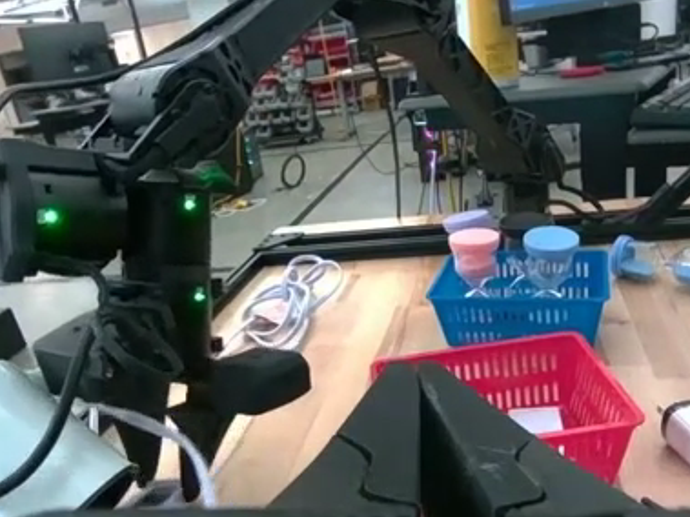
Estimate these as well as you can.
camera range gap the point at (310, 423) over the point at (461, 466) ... 15.5 inches
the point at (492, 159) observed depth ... 27.2 inches
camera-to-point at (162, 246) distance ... 13.7 inches
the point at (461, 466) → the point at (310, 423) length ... 16.1 inches
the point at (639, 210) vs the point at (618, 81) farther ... The point at (618, 81)
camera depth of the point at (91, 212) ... 12.6 inches
